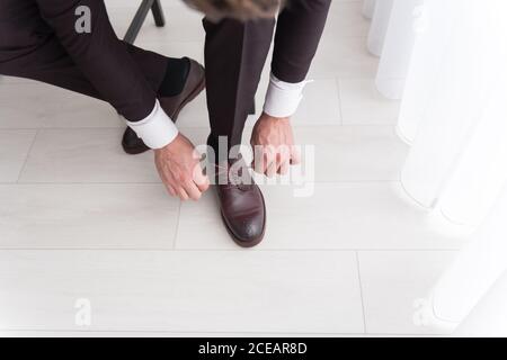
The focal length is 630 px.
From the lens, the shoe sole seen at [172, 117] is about 1.55 meters away.
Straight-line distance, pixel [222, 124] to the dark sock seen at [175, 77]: 0.30 meters.
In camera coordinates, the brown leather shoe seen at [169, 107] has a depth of 1.52 meters.
